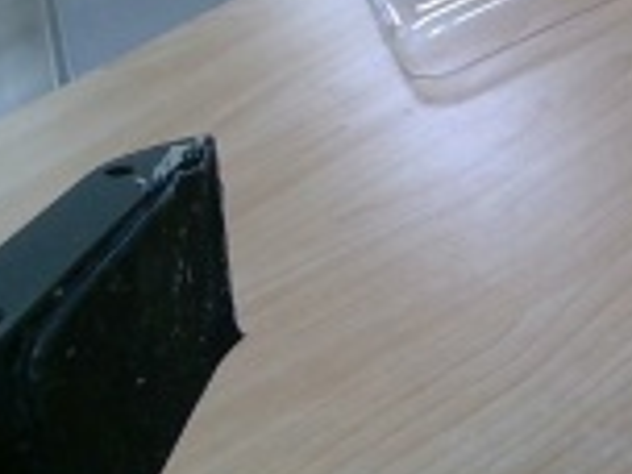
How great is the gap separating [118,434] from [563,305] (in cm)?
23.6

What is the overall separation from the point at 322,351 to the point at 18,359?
10.42 inches

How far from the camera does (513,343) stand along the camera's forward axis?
0.974 ft

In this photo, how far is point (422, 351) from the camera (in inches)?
12.29

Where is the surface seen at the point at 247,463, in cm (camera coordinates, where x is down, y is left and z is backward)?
(7.4, 2.0, -31.4)

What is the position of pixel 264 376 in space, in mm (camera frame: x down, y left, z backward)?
(49, 16, -338)

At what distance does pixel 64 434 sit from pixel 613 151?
29.8 cm

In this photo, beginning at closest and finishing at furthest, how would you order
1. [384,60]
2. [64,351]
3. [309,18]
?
[64,351] → [384,60] → [309,18]

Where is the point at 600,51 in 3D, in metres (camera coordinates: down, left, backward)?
(-0.083, -0.127, -0.387)

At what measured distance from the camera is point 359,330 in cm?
33.3

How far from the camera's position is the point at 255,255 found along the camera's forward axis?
392 millimetres

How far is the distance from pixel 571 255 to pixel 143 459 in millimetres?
246

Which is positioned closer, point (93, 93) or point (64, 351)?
point (64, 351)

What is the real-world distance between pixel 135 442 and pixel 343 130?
13.75 inches

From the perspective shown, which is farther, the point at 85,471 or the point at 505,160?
the point at 505,160

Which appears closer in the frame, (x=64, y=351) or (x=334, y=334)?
(x=64, y=351)

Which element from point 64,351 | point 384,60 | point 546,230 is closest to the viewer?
point 64,351

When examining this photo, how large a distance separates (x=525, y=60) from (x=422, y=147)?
0.07m

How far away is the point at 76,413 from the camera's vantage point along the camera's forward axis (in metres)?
0.08

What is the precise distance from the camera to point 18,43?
2.51 meters

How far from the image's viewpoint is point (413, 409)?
29.7cm

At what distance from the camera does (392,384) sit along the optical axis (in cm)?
30.8

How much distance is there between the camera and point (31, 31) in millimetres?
2544
